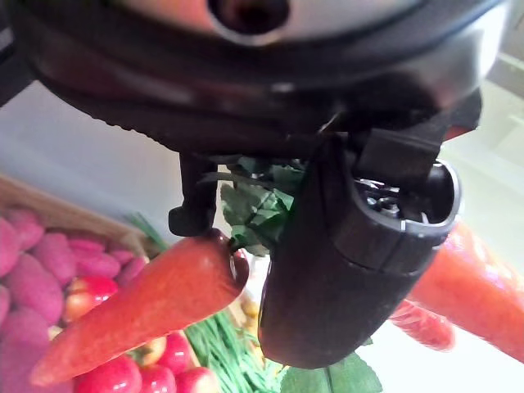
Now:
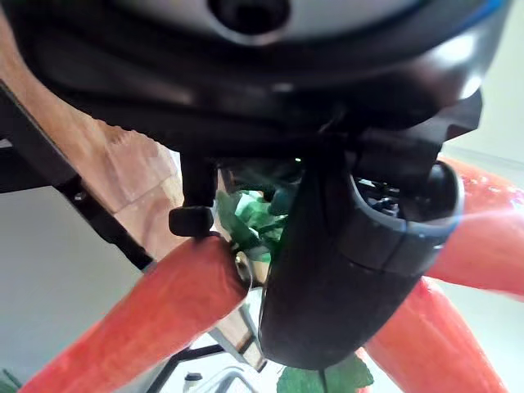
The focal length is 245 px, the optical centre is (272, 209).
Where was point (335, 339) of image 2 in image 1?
on the gripper
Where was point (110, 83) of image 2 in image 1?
on the gripper
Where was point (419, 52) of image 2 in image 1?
on the gripper
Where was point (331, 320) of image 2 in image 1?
on the gripper
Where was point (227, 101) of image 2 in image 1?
on the gripper
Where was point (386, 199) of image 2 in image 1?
on the gripper
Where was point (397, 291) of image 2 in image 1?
on the gripper
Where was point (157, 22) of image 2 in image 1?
on the gripper
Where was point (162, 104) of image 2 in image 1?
on the gripper
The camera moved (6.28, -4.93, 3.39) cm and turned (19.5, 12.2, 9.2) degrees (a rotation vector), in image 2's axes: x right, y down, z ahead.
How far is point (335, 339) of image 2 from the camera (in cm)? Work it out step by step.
In image 1: it moves with the camera, so can't triangulate
Depth by eye ≈ 7.8 cm
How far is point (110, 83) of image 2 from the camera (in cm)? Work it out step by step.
In image 1: it moves with the camera, so can't triangulate
Depth by eye ≈ 4.8 cm
